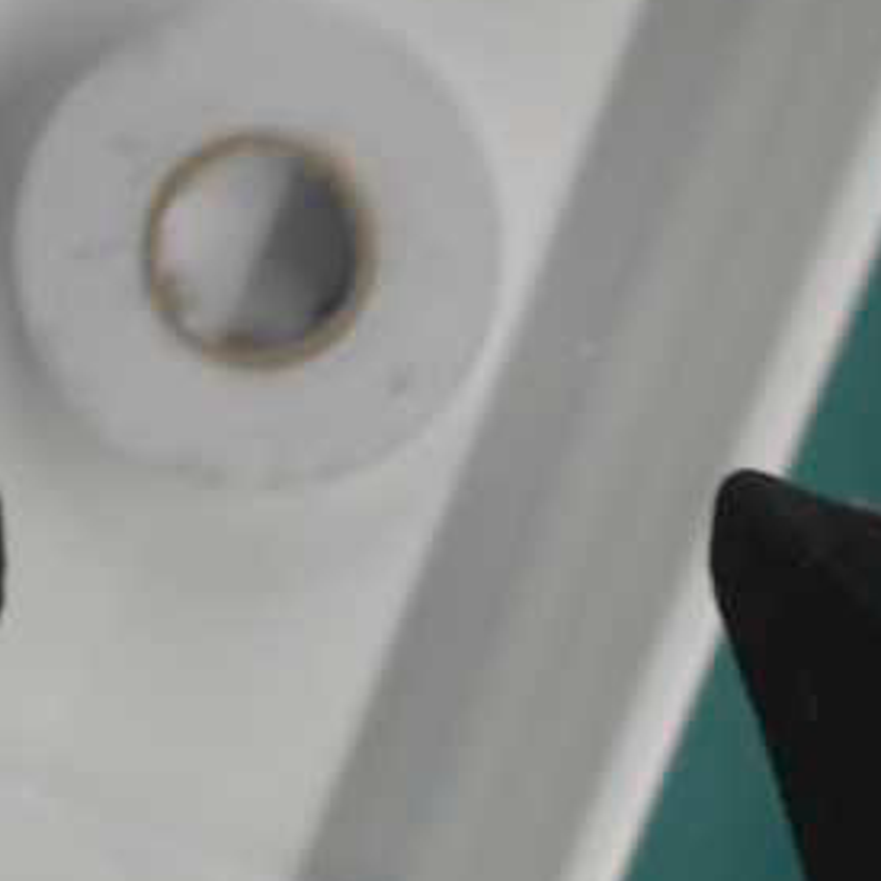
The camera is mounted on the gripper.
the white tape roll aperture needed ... 2.9 in
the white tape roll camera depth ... 13.0 in
